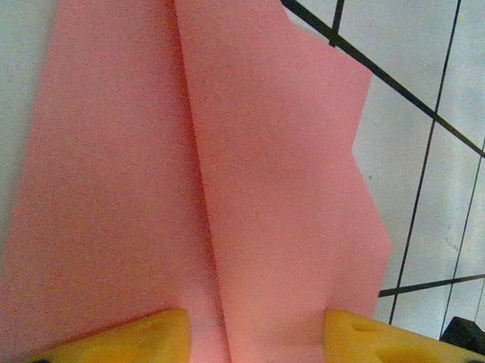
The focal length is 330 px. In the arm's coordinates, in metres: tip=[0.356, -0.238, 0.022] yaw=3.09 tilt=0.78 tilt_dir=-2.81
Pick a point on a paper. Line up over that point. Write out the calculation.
Paper: at (111, 244)
Spot straight below the gripper: (237, 315)
Error right in the picture ≈ -0.032 m
Error up in the picture ≈ 0.027 m
Picture right, in the arm's axes = (cos(yaw), sin(yaw)) = (cos(3.09), sin(3.09)) = (-0.999, 0.052)
Picture up, in the arm's axes = (-sin(yaw), cos(yaw)) = (-0.052, -0.999)
Move = error right × picture right + error up × picture up = -0.032 × (-0.999, 0.052) + 0.027 × (-0.052, -0.999) = (0.031, -0.029) m
Target = tip + move = (0.356, -0.238) + (0.031, -0.029) = (0.387, -0.267) m
Length of the move = √(0.031² + (-0.029)²) = 0.042 m
Lined up before the move (within 0.02 m)? 0.042 ≥ 0.02, so no
